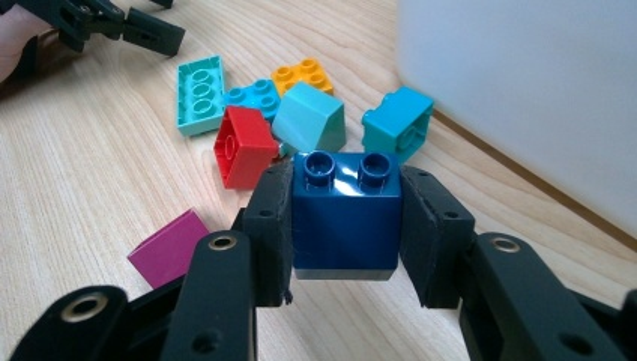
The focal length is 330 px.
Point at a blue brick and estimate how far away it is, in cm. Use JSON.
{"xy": [346, 184], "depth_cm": 9.6}
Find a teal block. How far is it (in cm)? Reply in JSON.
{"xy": [308, 125], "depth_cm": 16.8}
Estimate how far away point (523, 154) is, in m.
0.15
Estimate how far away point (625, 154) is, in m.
0.11
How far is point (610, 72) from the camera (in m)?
0.10
